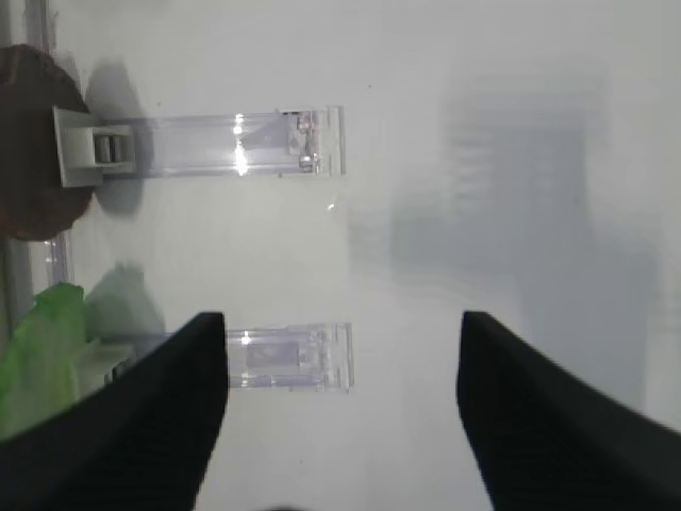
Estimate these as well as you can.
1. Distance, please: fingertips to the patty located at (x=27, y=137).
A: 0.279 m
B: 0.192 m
B
